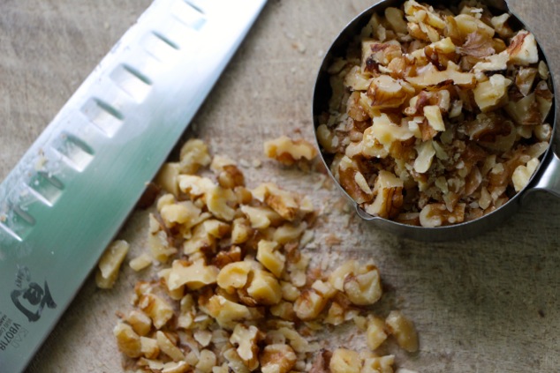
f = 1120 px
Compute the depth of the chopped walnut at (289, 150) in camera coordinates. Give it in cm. 41 cm or so.
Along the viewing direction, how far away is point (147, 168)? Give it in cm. Approximately 41 cm.
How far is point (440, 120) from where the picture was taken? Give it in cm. Looks like 36 cm.
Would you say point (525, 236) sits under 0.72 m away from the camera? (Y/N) Y
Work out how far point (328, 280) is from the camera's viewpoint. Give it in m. Roughly 0.40 m from the viewpoint.
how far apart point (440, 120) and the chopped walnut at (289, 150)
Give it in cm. The distance is about 7 cm.
